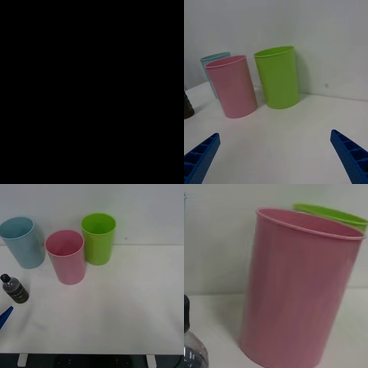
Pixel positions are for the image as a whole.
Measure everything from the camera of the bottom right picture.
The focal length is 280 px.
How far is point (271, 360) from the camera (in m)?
0.42
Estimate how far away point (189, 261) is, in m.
0.57
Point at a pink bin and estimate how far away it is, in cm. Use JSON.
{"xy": [295, 292], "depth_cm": 37.5}
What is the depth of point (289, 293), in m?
0.38
